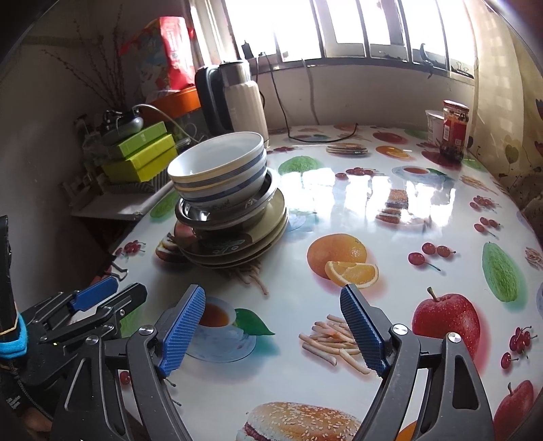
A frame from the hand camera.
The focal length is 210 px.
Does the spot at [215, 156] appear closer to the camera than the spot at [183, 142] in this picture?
yes

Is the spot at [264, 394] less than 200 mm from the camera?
yes

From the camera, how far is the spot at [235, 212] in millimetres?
207 mm

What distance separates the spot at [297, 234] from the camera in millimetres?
253 mm

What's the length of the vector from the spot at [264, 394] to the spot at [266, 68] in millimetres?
781 mm

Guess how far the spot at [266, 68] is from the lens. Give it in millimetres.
535 mm

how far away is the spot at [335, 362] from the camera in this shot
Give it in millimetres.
137 mm

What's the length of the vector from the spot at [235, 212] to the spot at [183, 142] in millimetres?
477 mm

